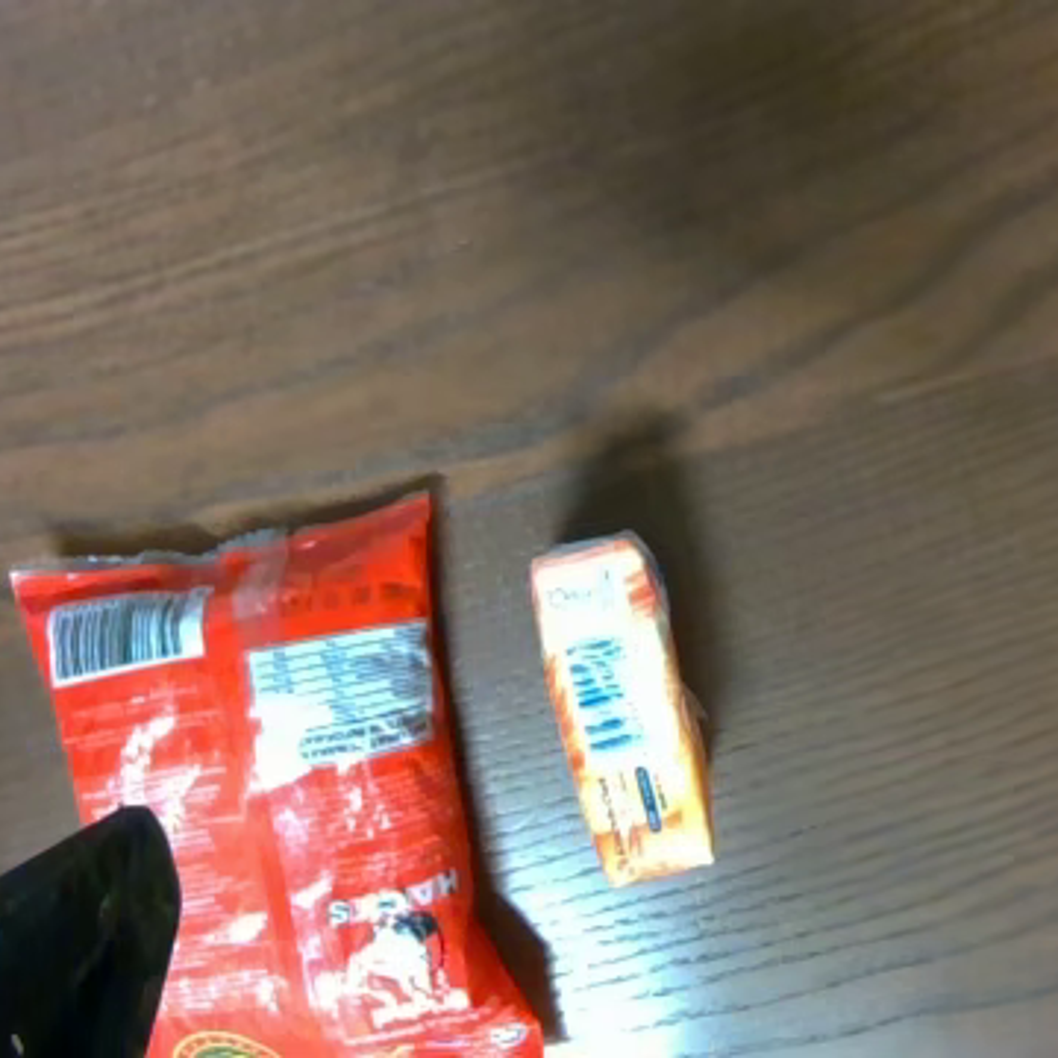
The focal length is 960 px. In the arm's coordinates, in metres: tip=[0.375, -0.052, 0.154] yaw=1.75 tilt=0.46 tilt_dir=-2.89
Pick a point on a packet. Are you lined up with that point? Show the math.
Packet: at (621, 700)
Going straight down, the gripper lands at: (649, 701)
Error right in the picture ≈ -0.006 m
Error up in the picture ≈ 0.000 m
Picture right, in the arm's axes = (cos(yaw), sin(yaw)) = (cos(1.75), sin(1.75)) = (-0.178, 0.984)
Picture up, in the arm's axes = (-sin(yaw), cos(yaw)) = (-0.984, -0.178)
Move = error right × picture right + error up × picture up = -0.006 × (-0.178, 0.984) + 0.000 × (-0.984, -0.178) = (0.001, -0.006) m
Target = tip + move = (0.375, -0.052) + (0.001, -0.006) = (0.376, -0.058) m
Distance to move = √(0.001² + (-0.006)²) = 0.006 m
Lined up (within 0.02 m)? 0.006 < 0.02, so yes
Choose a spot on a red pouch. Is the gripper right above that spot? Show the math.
Red pouch: at (236, 662)
Going straight down, the gripper lands at: (649, 701)
Error right in the picture ≈ -0.102 m
Error up in the picture ≈ 0.005 m
Picture right, in the arm's axes = (cos(yaw), sin(yaw)) = (cos(1.75), sin(1.75)) = (-0.178, 0.984)
Picture up, in the arm's axes = (-sin(yaw), cos(yaw)) = (-0.984, -0.178)
Move = error right × picture right + error up × picture up = -0.102 × (-0.178, 0.984) + 0.005 × (-0.984, -0.178) = (0.013, -0.101) m
Target = tip + move = (0.375, -0.052) + (0.013, -0.101) = (0.388, -0.153) m
Distance to move = √(0.013² + (-0.101)²) = 0.102 m
Lined up (within 0.02 m)? 0.102 ≥ 0.02, so no
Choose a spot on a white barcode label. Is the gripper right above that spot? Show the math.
White barcode label: at (119, 633)
Going straight down, the gripper lands at: (649, 701)
Error right in the picture ≈ -0.132 m
Error up in the picture ≈ 0.012 m
Picture right, in the arm's axes = (cos(yaw), sin(yaw)) = (cos(1.75), sin(1.75)) = (-0.178, 0.984)
Picture up, in the arm's axes = (-sin(yaw), cos(yaw)) = (-0.984, -0.178)
Move = error right × picture right + error up × picture up = -0.132 × (-0.178, 0.984) + 0.012 × (-0.984, -0.178) = (0.012, -0.132) m
Target = tip + move = (0.375, -0.052) + (0.012, -0.132) = (0.387, -0.184) m
Distance to move = √(0.012² + (-0.132)²) = 0.133 m
Lined up (within 0.02 m)? 0.133 ≥ 0.02, so no
